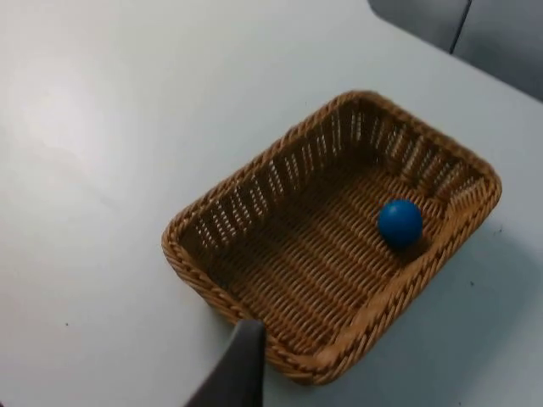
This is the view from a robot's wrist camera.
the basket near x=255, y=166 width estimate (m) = 0.20
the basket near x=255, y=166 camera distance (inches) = 20
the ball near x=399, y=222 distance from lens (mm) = 488
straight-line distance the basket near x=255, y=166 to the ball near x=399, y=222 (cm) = 15
